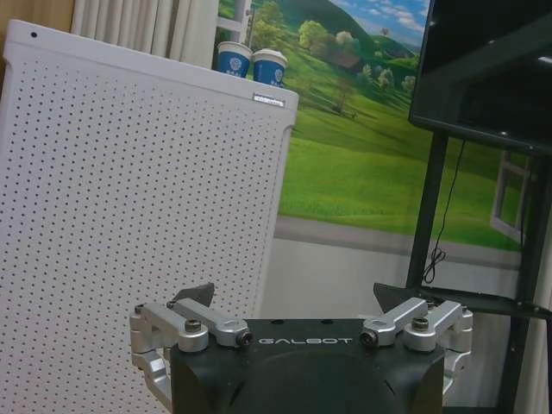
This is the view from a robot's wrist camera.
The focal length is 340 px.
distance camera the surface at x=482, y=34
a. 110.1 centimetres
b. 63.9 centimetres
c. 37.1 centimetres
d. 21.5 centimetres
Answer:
a
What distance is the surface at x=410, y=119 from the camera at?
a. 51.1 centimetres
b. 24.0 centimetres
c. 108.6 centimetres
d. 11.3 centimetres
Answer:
c
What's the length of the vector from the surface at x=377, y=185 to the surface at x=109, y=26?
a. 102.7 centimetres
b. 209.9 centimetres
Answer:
a
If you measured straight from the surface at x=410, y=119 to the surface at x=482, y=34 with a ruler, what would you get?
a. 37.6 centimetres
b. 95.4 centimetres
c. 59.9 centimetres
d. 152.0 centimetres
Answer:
a
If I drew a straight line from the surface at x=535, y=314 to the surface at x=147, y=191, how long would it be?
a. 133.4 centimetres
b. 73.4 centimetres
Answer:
a
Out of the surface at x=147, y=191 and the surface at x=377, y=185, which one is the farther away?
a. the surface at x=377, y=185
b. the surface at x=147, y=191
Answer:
a
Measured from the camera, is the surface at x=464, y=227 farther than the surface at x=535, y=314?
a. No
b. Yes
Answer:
b
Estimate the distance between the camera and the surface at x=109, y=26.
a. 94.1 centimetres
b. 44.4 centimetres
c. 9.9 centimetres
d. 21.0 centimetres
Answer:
a
